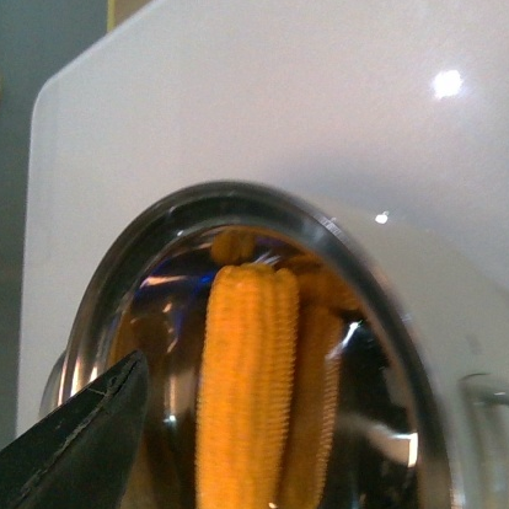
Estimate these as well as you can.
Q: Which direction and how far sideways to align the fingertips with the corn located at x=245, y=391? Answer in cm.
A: Left: 4.3 cm
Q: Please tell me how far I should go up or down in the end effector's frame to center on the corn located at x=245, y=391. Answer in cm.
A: Down: 12.3 cm
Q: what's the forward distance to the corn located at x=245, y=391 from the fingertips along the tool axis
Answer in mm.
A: About 117 mm
